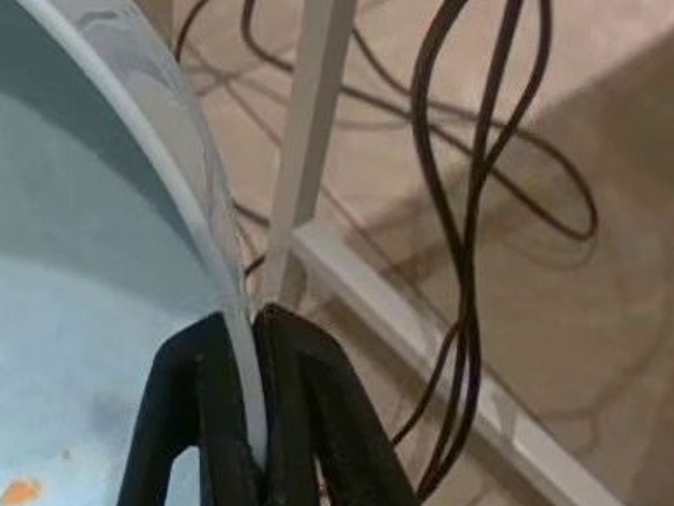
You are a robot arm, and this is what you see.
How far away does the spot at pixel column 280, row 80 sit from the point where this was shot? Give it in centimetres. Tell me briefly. I'd estimate 103.0 cm.
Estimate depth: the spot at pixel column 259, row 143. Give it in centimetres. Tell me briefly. It's roughly 98.2 cm from the lens.
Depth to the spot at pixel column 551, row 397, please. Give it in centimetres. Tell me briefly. 87.3 cm.
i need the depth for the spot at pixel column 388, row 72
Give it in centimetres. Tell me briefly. Roughly 104.8 cm.
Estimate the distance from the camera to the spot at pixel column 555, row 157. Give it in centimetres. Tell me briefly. Estimated at 101.1 cm.
